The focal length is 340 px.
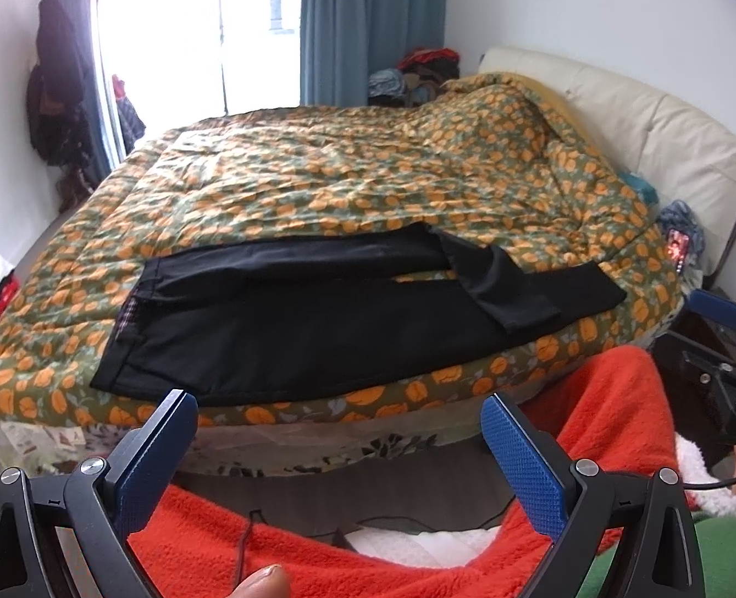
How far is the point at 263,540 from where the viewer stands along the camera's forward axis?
0.836 ft

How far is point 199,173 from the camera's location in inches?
38.65

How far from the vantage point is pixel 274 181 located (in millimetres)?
913

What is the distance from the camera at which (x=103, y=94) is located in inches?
72.29

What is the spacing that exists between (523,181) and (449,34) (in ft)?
6.859

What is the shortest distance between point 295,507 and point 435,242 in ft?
2.285

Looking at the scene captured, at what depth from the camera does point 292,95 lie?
2636 mm

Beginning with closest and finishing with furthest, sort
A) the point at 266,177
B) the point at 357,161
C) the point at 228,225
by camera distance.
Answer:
the point at 228,225
the point at 266,177
the point at 357,161

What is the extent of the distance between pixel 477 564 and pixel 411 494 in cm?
58.4

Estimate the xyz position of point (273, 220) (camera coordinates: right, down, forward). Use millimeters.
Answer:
(-215, -181, 743)

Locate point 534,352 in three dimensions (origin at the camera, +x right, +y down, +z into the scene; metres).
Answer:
(0.272, 0.086, 0.502)

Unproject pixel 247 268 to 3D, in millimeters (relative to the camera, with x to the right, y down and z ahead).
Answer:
(-196, -50, 526)

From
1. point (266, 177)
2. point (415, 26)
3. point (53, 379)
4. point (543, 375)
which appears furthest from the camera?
point (415, 26)

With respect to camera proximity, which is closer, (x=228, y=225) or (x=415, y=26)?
(x=228, y=225)

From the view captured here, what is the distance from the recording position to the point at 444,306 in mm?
544

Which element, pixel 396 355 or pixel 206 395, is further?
pixel 396 355

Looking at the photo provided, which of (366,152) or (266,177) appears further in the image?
(366,152)

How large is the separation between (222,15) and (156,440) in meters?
3.386

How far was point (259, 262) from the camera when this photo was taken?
1.798ft

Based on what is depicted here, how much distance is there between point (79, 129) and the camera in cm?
157.4

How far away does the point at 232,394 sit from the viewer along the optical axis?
1.253 feet

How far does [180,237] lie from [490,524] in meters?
1.028

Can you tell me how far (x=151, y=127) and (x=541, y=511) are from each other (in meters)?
4.006
